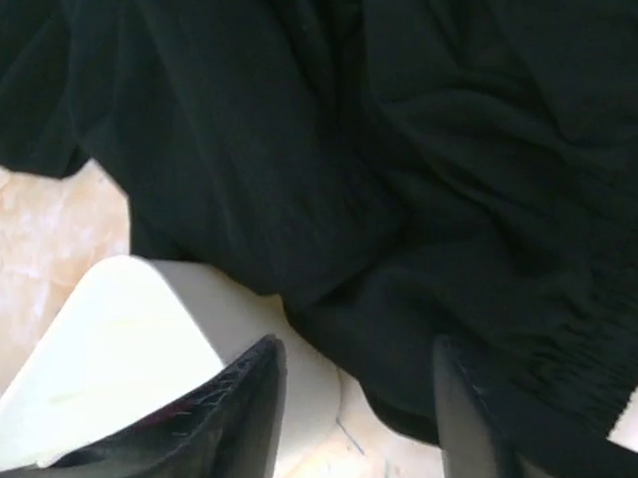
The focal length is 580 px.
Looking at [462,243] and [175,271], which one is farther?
[175,271]

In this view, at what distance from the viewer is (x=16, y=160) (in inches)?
14.35

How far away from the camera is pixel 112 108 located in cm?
25.6

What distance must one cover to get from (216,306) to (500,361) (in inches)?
4.23

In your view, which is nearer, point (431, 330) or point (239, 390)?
point (239, 390)

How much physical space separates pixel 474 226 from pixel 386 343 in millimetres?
52

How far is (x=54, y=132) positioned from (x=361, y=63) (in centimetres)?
20.6

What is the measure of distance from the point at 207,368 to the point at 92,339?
76mm

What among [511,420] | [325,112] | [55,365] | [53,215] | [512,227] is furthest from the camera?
[53,215]

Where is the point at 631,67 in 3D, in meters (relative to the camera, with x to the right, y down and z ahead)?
(0.097, -0.053, 0.173)

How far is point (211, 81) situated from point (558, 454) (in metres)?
0.17

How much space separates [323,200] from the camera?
211 mm

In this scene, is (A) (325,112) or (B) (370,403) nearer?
(A) (325,112)

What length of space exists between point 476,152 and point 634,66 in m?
0.06

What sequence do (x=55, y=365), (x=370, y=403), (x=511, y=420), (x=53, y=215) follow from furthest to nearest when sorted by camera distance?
(x=53, y=215) > (x=55, y=365) > (x=370, y=403) > (x=511, y=420)

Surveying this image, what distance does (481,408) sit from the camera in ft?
0.30

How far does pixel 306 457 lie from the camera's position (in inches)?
10.79

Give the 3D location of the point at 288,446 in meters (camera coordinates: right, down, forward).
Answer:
(-0.012, 0.082, 0.227)

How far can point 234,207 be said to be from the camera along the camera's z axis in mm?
220

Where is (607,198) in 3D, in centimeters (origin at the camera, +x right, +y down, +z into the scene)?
(9.5, -1.4, 18.4)

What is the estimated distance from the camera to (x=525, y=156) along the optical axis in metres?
0.20

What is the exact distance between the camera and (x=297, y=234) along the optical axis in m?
0.21

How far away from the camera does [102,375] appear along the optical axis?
0.29 metres
